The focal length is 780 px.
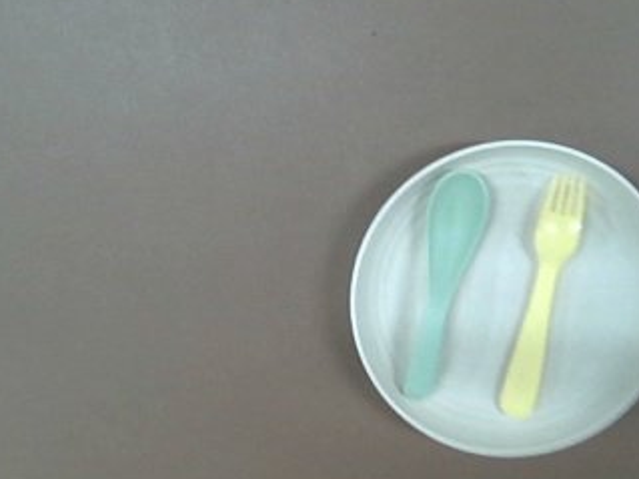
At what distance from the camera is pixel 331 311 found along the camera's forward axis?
506 millimetres

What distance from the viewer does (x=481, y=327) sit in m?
0.497

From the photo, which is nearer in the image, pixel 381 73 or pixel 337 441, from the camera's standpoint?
pixel 381 73

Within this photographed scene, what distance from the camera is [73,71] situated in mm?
497

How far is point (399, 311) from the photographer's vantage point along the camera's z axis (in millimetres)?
498

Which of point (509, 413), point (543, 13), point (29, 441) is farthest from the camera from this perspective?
point (29, 441)

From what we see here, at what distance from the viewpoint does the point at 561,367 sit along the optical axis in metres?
0.496

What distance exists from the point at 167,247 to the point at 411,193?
16.1 centimetres

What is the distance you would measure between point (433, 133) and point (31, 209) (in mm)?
262

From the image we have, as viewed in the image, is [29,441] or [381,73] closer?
[381,73]

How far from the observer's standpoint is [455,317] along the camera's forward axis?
19.57 inches

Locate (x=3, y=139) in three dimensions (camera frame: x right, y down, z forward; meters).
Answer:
(-0.199, -0.062, 0.508)

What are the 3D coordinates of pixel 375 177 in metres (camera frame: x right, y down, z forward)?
(0.036, -0.038, 0.491)

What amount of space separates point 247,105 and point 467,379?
0.738 feet

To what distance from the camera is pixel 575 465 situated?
505 millimetres

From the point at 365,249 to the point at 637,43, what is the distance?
0.672 ft

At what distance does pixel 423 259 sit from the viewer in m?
0.490

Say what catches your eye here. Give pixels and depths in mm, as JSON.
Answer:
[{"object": "plate", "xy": [613, 393], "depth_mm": 482}]
